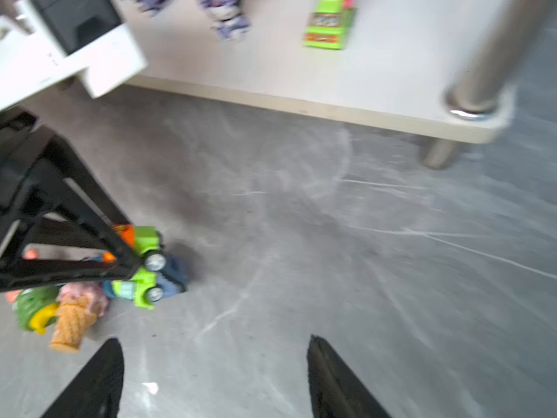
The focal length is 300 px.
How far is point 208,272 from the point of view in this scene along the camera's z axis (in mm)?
257

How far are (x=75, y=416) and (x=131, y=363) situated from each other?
20.8cm

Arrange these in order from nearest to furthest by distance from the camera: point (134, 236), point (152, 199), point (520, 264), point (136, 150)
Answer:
1. point (134, 236)
2. point (520, 264)
3. point (152, 199)
4. point (136, 150)

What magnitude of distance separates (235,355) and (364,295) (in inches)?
4.18

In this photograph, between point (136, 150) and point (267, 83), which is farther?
point (136, 150)

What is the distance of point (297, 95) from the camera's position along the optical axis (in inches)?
9.14

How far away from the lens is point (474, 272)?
0.246m

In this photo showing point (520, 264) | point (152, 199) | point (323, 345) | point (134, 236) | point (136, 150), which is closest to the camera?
point (323, 345)

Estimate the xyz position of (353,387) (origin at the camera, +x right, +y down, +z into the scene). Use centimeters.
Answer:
(1.7, 3.9, 8.0)

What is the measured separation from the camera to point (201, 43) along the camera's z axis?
265 millimetres

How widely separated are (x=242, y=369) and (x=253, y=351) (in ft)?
0.048

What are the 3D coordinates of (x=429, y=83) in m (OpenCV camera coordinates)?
(0.100, -0.082, 0.224)

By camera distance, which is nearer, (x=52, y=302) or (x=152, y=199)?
(x=52, y=302)

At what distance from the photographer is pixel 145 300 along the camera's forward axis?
0.185 meters

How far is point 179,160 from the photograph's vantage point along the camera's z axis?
0.299m

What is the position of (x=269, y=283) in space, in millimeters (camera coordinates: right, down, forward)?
(-10, 56, 251)

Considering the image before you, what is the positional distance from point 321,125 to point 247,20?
116 mm

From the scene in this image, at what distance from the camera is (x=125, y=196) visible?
0.290 m

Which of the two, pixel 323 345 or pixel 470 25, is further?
pixel 470 25

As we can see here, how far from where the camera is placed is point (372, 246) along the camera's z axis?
10.10 inches

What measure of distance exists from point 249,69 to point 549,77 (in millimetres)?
250

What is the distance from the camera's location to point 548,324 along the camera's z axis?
23.4 centimetres

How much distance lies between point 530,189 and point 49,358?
413mm
